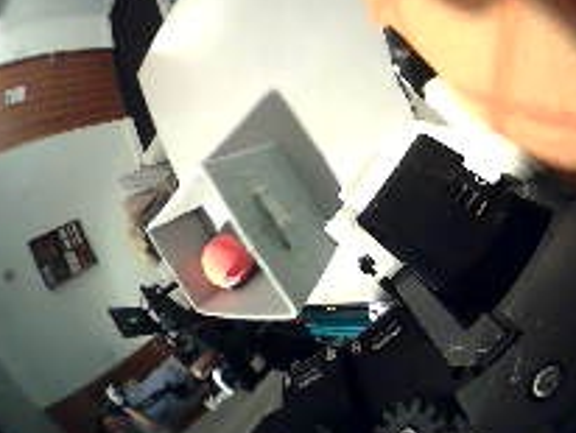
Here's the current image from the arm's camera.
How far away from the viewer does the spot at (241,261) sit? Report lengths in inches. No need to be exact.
Roughly 17 inches
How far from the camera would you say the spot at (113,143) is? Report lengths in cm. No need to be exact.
Roughly 201 centimetres
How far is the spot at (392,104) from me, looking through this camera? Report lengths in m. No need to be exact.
Roughly 0.23 metres
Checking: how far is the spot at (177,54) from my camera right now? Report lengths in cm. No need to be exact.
Roughly 37 centimetres
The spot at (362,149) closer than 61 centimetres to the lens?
Yes
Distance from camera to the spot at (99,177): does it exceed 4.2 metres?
No
